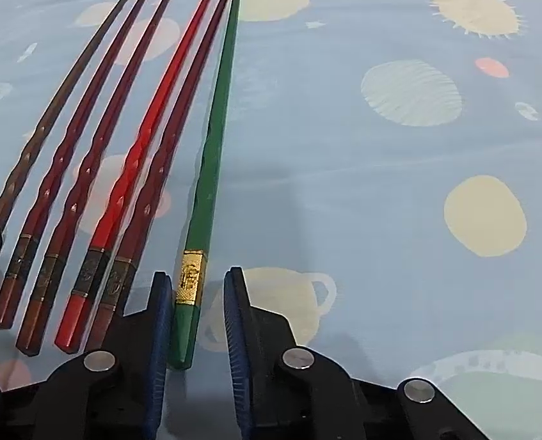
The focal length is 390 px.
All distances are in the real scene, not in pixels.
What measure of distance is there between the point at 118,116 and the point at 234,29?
0.277ft

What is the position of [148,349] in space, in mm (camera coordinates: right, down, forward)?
(-26, 29, 82)

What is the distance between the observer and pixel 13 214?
0.15 metres

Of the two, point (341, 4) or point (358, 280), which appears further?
point (341, 4)

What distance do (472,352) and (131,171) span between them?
14.6 cm

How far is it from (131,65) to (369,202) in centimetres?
14.5

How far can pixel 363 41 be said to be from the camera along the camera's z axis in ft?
0.64

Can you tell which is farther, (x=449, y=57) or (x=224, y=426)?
(x=449, y=57)

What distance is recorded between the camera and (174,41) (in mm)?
207

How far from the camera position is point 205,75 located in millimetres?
188

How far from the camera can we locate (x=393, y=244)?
134 millimetres

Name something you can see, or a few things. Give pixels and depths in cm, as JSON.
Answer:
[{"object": "green chopstick", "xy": [210, 167], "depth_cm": 15.4}]

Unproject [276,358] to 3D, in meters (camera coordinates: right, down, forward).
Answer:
(0.002, 0.030, 0.082)

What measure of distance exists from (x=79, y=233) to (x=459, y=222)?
146 mm

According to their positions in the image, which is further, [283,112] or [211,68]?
[211,68]

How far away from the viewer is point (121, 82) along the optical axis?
18.7 centimetres

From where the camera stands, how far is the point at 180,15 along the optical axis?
0.724 ft

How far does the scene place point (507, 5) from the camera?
211 millimetres
